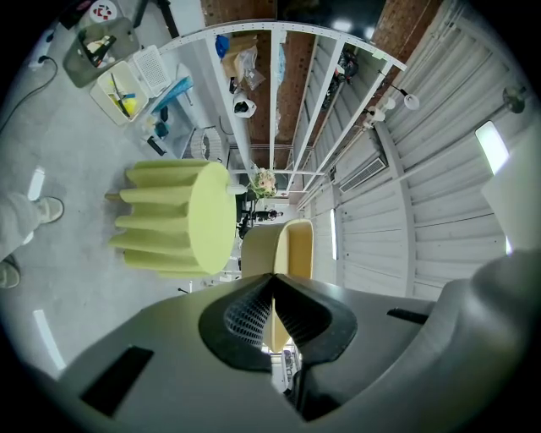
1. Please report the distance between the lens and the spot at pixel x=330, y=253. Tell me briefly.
Estimated at 384 cm.
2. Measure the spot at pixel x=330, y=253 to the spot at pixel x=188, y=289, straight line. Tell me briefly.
389 cm
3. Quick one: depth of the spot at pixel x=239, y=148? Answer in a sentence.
Its depth is about 173 cm.
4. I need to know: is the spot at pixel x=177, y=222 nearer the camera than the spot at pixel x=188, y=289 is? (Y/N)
Y
